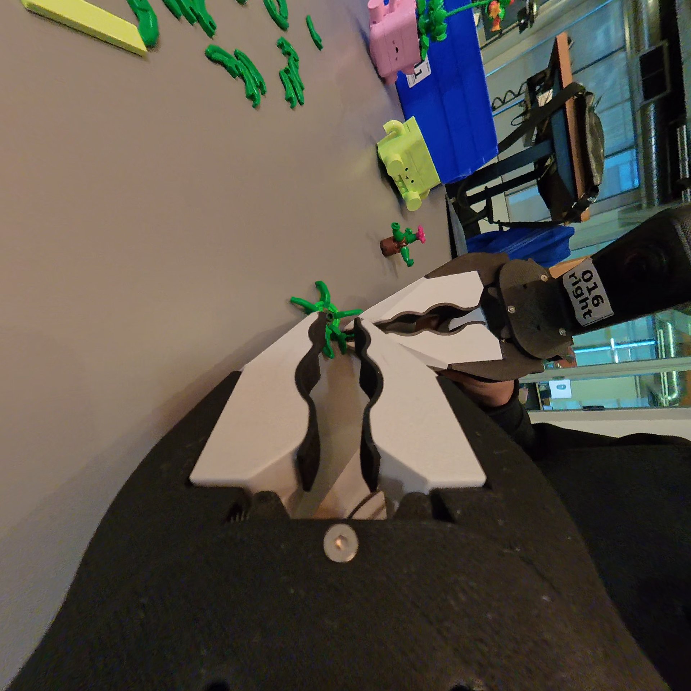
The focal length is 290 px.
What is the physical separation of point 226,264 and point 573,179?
177.2 cm

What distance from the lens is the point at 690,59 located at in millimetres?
3250

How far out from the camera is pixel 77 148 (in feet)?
0.274

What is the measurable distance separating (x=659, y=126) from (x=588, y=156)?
5.231 m

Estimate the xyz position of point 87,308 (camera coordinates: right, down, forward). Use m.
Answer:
(-0.071, -0.010, 0.079)

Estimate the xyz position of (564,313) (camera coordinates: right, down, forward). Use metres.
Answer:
(0.155, -0.022, 0.205)

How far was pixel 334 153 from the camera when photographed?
0.217 metres

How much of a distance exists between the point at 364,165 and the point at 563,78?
1.616 m

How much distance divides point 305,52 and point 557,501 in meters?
0.287

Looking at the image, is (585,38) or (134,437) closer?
(134,437)

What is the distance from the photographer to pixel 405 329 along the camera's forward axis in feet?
0.723

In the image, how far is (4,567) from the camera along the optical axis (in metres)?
0.061

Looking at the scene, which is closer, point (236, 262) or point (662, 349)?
point (236, 262)

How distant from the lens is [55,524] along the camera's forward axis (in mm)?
68

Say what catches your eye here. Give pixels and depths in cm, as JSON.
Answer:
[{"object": "blue bin", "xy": [448, 93], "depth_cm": 37.3}]

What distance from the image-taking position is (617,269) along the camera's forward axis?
16.2cm

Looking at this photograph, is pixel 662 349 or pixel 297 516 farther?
pixel 662 349

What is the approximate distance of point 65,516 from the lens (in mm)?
70
